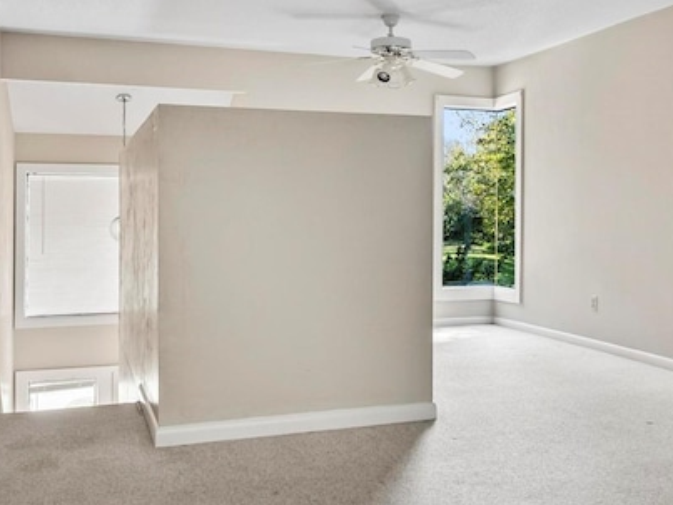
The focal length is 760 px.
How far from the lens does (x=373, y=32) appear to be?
6211 millimetres

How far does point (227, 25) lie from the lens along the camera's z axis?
6.05m

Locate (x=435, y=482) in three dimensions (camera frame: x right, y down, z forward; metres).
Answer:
(0.39, 0.92, 3.05)

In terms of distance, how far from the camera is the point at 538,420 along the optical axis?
13.1ft

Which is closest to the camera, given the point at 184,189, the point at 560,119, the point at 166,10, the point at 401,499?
the point at 401,499

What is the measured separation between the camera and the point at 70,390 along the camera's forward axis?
25.1ft

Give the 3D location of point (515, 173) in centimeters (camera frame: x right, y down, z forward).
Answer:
(177, -78, 744)

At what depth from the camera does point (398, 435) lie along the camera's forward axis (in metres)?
3.68

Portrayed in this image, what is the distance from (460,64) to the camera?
7458 mm

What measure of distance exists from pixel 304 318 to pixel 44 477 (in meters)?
1.33

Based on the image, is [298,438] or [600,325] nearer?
[298,438]

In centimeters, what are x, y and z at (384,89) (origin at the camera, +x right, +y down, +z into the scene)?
(47, -159, 735)

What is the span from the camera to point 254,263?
3666 millimetres

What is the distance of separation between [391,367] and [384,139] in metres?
1.16

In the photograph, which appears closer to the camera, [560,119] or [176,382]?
[176,382]

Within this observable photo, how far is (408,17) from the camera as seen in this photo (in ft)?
18.7

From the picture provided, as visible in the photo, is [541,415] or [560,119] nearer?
[541,415]

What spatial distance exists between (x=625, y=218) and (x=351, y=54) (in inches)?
117

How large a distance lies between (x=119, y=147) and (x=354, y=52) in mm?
2592

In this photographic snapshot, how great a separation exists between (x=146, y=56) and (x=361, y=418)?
427 centimetres

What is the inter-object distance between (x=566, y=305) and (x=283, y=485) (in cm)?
424

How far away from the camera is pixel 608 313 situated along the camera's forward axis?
19.8ft

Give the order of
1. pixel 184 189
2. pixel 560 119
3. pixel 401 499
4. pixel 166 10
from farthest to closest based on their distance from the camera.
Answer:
pixel 560 119 → pixel 166 10 → pixel 184 189 → pixel 401 499
